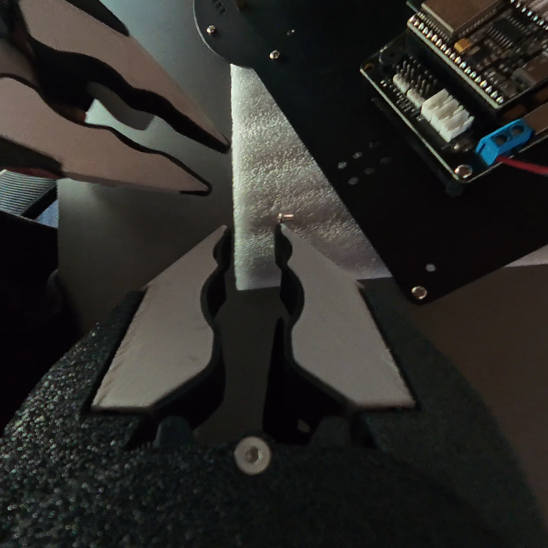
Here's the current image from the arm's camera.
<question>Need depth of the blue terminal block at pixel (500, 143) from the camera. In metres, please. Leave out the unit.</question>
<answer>0.101</answer>
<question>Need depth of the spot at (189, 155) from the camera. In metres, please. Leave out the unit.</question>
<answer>0.190</answer>
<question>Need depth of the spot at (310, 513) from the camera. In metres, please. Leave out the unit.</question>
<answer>0.047</answer>
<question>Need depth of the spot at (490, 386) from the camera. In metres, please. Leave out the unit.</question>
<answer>0.124</answer>
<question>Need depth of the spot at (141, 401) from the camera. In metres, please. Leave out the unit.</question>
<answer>0.064</answer>
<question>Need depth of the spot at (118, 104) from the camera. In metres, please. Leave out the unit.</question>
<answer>0.158</answer>
